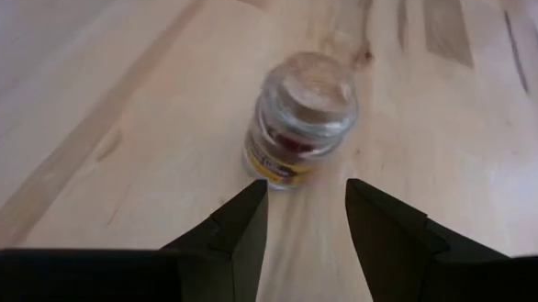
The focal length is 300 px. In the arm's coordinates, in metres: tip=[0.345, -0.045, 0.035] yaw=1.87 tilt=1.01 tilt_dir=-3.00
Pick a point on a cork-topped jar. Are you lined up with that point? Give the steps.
Cork-topped jar: pixel (304, 117)
Going straight down, the gripper lands at: (274, 227)
Gap right in the picture: about -0.001 m
Gap up in the picture: about 0.023 m
Picture right, in the arm's axes = (cos(yaw), sin(yaw)) = (cos(1.87), sin(1.87)) = (-0.295, 0.956)
Picture up, in the arm's axes = (-sin(yaw), cos(yaw)) = (-0.956, -0.295)
Move = gap right * picture right + gap up * picture up = -0.001 * (-0.295, 0.956) + 0.023 * (-0.956, -0.295) = (-0.022, -0.008) m
Goal = tip + move = (0.345, -0.045) + (-0.022, -0.008) = (0.323, -0.053) m
Distance to move = sqrt((-0.022)^2 + (-0.008)^2) = 0.023 m
Lined up (within 0.02 m)? 0.023 >= 0.02, so no
